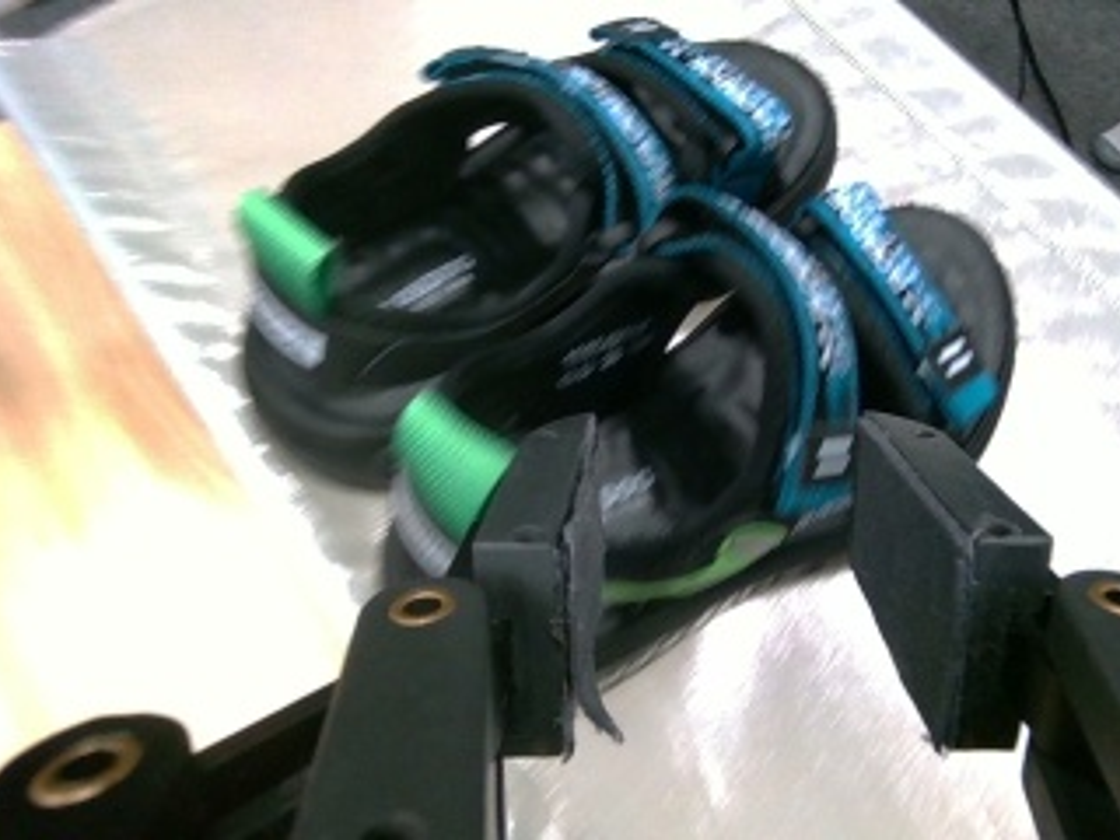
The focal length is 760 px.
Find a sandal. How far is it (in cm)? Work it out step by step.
Location: (442, 232)
Endpoints: (246, 380), (748, 43)
Span in pixels = √((748 − 246)² + (380 − 43)²) = 605 px
Physical span ≈ 17.7 cm
Distance from the camera = focal length × physical span / span in pixels = 760 × 17.7 / 605 = 22.2 cm
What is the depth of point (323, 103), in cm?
25.5
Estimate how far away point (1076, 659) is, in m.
0.061
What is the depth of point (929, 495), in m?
0.077
